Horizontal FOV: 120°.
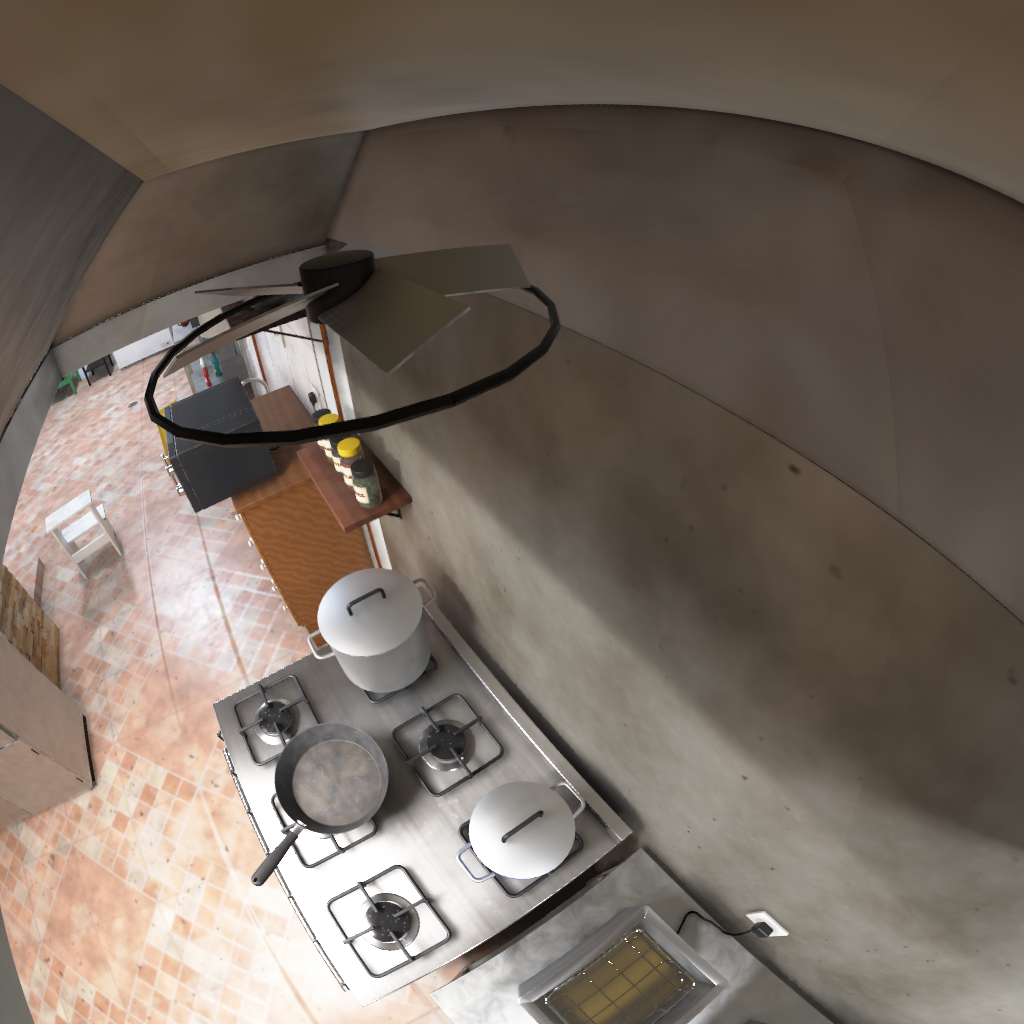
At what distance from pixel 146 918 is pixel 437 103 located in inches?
106.81

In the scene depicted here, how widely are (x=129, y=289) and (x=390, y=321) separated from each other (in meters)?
0.963

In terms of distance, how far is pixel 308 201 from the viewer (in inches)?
32.71

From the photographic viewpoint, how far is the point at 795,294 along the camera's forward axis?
297 mm

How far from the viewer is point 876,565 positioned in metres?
0.324

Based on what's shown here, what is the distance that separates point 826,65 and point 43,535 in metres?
4.868

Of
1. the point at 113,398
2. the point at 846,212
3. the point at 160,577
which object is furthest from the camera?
the point at 113,398

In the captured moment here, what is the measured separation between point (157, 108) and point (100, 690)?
3.051 meters

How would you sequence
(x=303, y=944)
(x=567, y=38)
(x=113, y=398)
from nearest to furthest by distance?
(x=567, y=38) < (x=303, y=944) < (x=113, y=398)

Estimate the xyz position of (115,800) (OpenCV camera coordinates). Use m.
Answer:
(-1.909, 1.389, 1.518)

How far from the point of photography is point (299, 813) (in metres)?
0.899

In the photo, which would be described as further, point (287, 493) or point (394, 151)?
point (287, 493)

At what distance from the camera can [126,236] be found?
23.43 inches

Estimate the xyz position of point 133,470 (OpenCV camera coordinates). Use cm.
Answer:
(-330.2, -36.2, 338.5)

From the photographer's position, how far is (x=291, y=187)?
75.0cm

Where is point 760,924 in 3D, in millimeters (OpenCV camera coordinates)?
(496, 824, 643)

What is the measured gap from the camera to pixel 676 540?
524 millimetres

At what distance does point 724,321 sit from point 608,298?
0.135m

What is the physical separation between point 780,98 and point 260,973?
2.460 meters

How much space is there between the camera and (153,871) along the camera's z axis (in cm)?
132.1

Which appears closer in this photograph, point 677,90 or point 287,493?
point 677,90

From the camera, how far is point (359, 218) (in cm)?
83.9

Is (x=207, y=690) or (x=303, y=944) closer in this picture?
(x=303, y=944)
